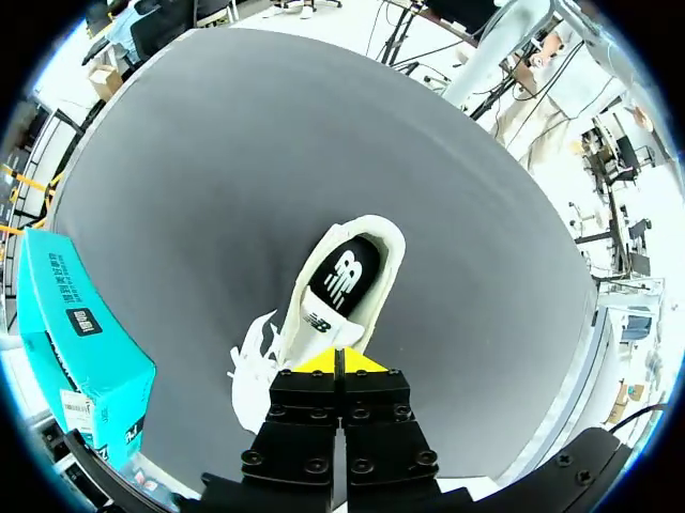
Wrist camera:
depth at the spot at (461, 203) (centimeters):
31.1
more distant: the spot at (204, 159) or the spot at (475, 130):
spot at (475, 130)
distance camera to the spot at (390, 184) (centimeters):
29.8
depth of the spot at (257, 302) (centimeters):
26.3
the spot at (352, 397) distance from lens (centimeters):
6.9
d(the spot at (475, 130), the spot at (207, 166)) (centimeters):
48.5
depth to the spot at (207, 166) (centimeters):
26.8
